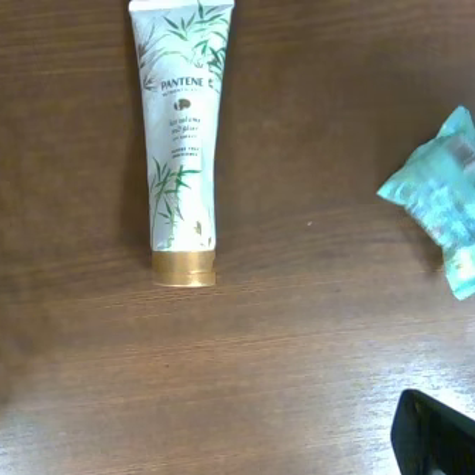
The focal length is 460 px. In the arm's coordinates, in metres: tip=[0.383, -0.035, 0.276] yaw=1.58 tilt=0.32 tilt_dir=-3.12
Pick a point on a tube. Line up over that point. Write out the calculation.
Tube: at (179, 26)
Spot straight below the gripper: (170, 258)
Offset right in the image ≈ 0.005 m
Offset up in the image ≈ 0.167 m
Image right, in the arm's axes = (cos(yaw), sin(yaw)) = (cos(1.58), sin(1.58)) = (-0.009, 1.000)
Image up, in the arm's axes = (-sin(yaw), cos(yaw)) = (-1.000, -0.009)
Move = offset right × image right + offset up × image up = 0.005 × (-0.009, 1.000) + 0.167 × (-1.000, -0.009) = (-0.167, 0.003) m
Target = tip + move = (0.383, -0.035) + (-0.167, 0.003) = (0.216, -0.032) m
Distance to move = √((-0.167)² + 0.003²) = 0.167 m
Already lined up (within 0.02 m)? 0.167 ≥ 0.02, so no
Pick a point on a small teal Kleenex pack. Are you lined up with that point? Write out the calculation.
Small teal Kleenex pack: at (438, 186)
Spot straight below the gripper: (170, 258)
Offset right in the image ≈ 0.202 m
Offset up in the image ≈ 0.055 m
Image right, in the arm's axes = (cos(yaw), sin(yaw)) = (cos(1.58), sin(1.58)) = (-0.009, 1.000)
Image up, in the arm's axes = (-sin(yaw), cos(yaw)) = (-1.000, -0.009)
Move = offset right × image right + offset up × image up = 0.202 × (-0.009, 1.000) + 0.055 × (-1.000, -0.009) = (-0.057, 0.202) m
Target = tip + move = (0.383, -0.035) + (-0.057, 0.202) = (0.326, 0.167) m
Distance to move = √((-0.057)² + 0.202²) = 0.210 m
Lined up (within 0.02 m)? 0.210 ≥ 0.02, so no
